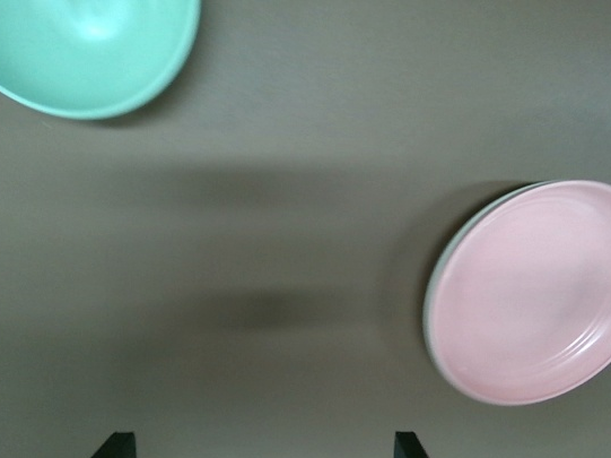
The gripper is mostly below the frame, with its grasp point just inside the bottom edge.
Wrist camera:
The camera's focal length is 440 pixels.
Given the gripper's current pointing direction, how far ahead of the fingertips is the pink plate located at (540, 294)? Estimated 21.1 cm.
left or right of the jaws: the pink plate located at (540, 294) Going by the photo, right.
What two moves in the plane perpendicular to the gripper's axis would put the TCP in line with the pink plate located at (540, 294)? Move 22.1 cm right and 2.8 cm up.
